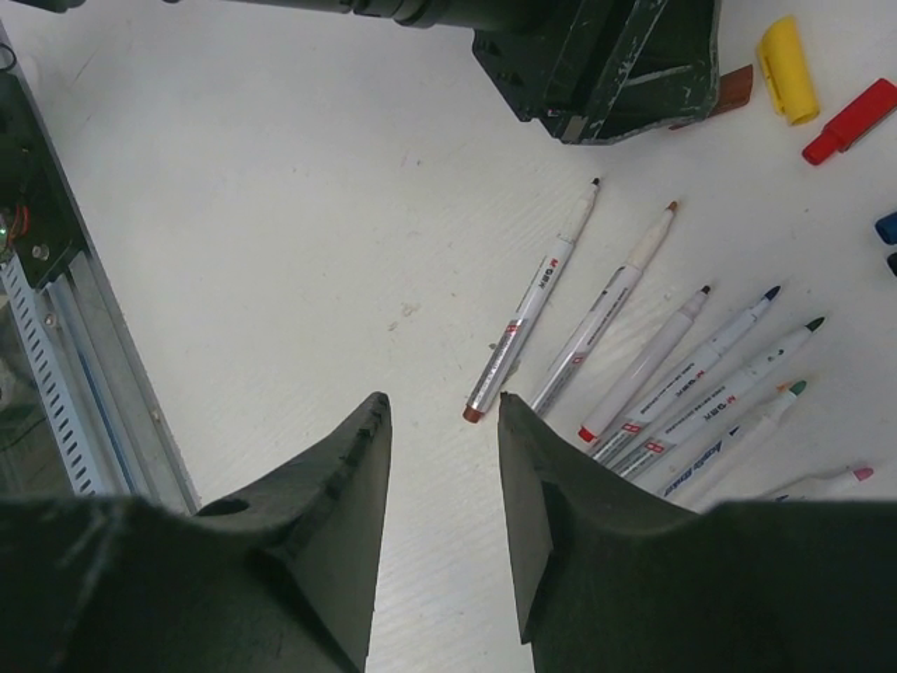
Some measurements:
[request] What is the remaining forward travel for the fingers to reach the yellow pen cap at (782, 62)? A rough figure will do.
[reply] 0.14 m
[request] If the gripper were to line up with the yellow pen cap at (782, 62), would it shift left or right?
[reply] right
